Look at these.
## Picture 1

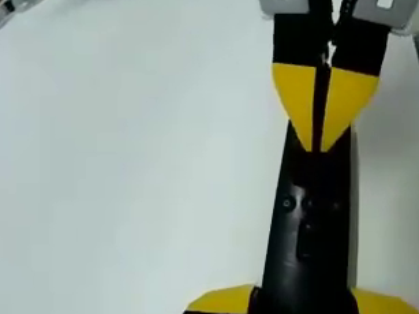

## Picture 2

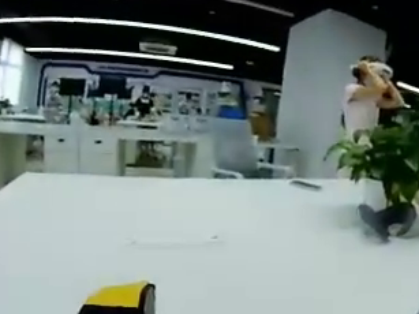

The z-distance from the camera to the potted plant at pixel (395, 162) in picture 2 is 65 centimeters.
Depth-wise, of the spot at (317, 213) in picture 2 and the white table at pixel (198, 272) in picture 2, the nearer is the white table at pixel (198, 272) in picture 2.
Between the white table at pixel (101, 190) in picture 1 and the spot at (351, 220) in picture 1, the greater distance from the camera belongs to the white table at pixel (101, 190) in picture 1.
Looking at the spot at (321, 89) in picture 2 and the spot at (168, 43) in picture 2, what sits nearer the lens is the spot at (321, 89) in picture 2.
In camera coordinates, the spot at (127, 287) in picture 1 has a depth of 15 centimeters.
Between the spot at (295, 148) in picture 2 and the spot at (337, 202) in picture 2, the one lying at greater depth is the spot at (295, 148) in picture 2.
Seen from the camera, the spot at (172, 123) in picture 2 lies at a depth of 308 centimeters.
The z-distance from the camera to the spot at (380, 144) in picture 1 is 16 centimeters.
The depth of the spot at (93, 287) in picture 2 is 41 centimeters.
